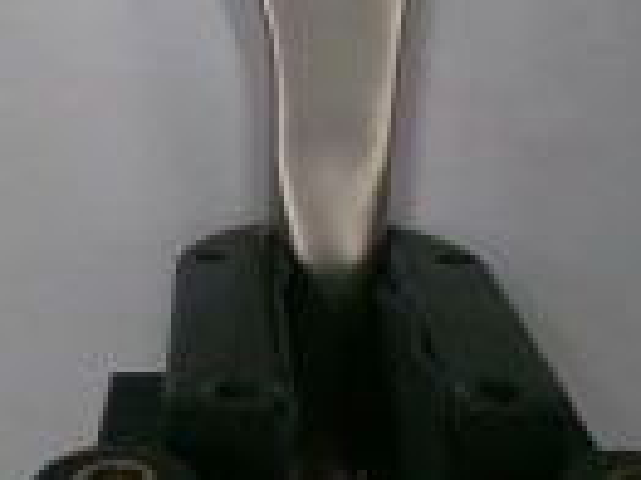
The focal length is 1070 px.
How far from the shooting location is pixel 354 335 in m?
0.088

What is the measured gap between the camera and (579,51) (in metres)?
0.104

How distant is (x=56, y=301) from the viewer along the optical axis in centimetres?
10.4

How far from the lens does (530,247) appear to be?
0.351 feet

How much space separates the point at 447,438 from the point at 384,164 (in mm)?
27

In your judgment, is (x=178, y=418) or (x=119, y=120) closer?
(x=178, y=418)

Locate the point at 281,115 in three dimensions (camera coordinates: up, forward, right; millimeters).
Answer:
(10, 89, -3)

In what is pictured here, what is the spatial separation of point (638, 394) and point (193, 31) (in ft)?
0.188

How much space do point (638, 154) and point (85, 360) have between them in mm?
58

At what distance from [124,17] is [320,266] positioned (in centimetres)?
3.2

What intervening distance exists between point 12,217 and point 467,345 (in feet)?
0.160

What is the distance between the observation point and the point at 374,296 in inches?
3.45

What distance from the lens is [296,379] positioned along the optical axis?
0.292 feet

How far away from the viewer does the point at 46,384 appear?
0.105 metres

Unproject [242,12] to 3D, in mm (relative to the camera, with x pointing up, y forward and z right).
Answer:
(20, 94, -7)

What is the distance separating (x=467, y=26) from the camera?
102 mm

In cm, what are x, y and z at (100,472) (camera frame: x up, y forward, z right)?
(-1.5, 6.8, -1.4)

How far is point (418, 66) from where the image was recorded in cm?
9.6
